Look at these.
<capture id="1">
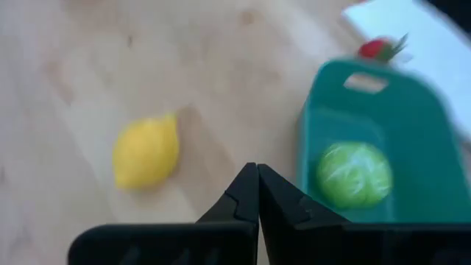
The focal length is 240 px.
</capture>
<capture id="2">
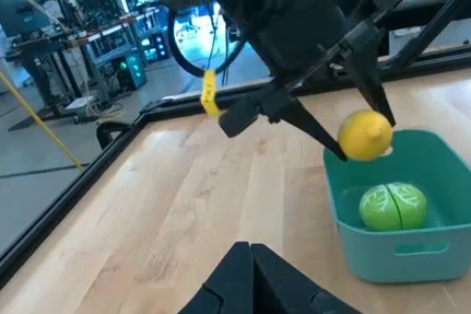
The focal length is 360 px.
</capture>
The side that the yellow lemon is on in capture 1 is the left.
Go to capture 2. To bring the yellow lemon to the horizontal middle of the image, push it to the left.
